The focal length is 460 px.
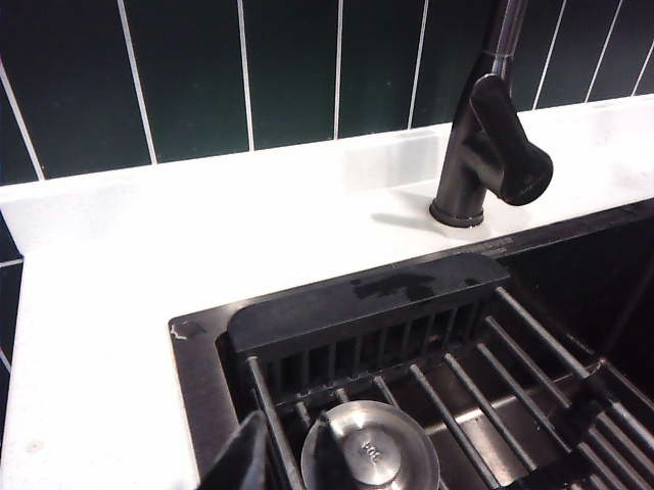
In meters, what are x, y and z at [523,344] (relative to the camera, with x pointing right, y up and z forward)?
(0.141, -0.074, 0.350)

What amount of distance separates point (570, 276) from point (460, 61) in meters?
0.221

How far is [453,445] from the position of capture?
327mm

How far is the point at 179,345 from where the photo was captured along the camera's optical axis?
28.3 centimetres

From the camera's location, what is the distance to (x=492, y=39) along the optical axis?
1.084 ft

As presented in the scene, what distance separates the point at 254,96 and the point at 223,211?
9.9 centimetres

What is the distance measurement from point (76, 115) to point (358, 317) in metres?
0.237

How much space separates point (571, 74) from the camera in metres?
0.495

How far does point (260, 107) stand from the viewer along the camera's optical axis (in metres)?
0.370

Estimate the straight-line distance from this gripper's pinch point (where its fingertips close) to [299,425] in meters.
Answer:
0.244

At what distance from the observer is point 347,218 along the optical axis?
16.23 inches

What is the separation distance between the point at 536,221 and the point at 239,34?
0.300 m

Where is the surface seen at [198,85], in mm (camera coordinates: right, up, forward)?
(-100, 118, 341)

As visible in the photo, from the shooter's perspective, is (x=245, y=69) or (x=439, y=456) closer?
(x=439, y=456)

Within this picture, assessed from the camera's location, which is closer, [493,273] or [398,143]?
[493,273]

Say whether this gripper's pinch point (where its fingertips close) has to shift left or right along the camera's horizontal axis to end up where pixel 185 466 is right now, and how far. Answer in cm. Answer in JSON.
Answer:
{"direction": "left", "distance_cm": 6.4}

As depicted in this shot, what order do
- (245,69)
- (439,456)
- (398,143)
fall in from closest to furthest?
(439,456)
(245,69)
(398,143)

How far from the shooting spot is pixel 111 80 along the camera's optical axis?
0.316 meters

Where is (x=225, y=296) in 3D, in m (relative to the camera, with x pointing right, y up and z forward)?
(-0.078, -0.035, 0.326)

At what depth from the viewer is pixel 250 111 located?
369 mm

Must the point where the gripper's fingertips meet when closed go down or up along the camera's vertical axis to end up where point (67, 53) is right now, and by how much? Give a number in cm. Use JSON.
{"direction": "up", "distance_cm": 16.1}

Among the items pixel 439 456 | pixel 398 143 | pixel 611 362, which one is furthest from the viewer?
pixel 611 362

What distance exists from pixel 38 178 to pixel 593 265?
0.468 meters

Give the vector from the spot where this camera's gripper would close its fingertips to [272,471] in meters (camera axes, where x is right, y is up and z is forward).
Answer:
(-0.024, -0.079, 0.146)

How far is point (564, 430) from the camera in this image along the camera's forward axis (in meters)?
0.313

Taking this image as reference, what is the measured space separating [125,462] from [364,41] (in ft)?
1.092

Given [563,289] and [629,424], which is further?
[563,289]
